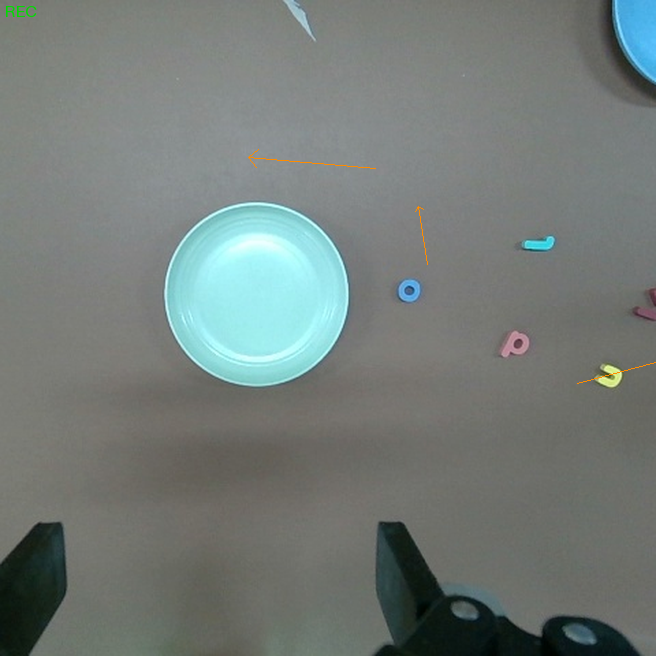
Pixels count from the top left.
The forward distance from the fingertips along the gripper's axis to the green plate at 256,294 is 42.8 cm.
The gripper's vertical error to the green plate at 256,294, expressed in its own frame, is 6.8 cm up.
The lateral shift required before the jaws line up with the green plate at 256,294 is 1.0 cm to the right.
